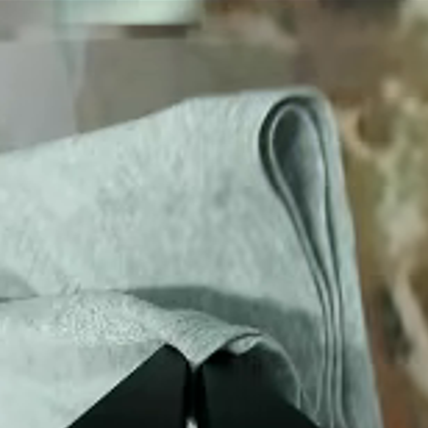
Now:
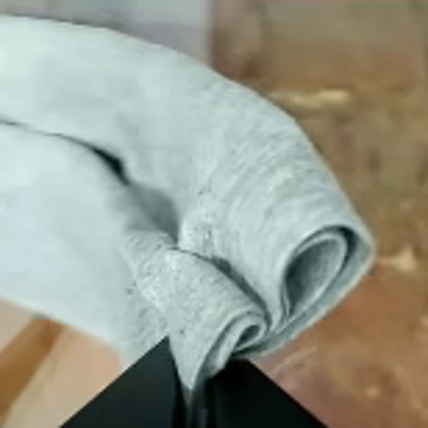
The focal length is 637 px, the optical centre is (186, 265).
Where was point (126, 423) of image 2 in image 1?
on the gripper
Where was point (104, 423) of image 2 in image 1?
on the gripper
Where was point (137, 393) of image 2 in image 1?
on the gripper
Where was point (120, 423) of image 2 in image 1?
on the gripper
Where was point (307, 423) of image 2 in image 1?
on the gripper
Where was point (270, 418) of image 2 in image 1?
on the gripper
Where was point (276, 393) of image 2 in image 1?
on the gripper
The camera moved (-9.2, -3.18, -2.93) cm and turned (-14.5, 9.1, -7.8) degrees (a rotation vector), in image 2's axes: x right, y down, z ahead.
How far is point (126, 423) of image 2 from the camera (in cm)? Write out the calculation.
In image 1: it moves with the camera, so can't triangulate
Depth ~ 11.1 cm
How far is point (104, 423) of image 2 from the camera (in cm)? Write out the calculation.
In image 1: it moves with the camera, so can't triangulate
Depth ~ 11.2 cm
